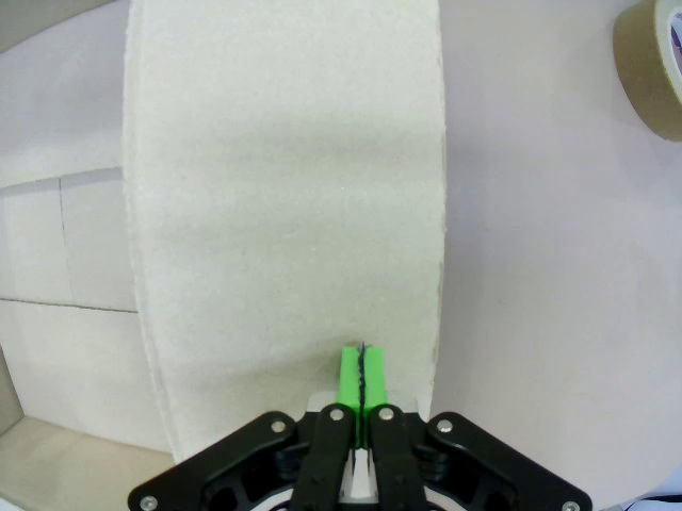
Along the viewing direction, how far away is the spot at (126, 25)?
About 18.6 cm.
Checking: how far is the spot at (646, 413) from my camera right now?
About 24.4 cm.
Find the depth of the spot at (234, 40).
About 10.3 cm.
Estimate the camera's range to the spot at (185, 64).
About 10.4 cm.
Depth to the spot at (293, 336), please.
About 12.9 cm.
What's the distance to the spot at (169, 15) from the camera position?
About 10.1 cm.
